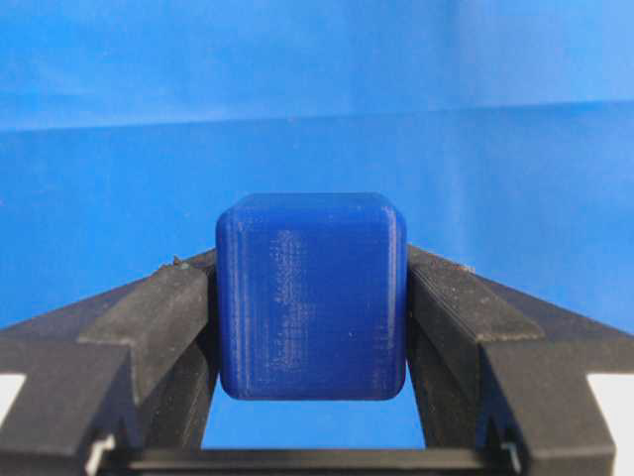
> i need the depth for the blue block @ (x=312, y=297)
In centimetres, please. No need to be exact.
about 12 cm
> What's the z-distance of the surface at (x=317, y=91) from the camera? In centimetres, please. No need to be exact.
about 34 cm
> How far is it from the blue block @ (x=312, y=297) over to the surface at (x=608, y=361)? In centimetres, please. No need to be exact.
about 6 cm
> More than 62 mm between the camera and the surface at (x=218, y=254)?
yes
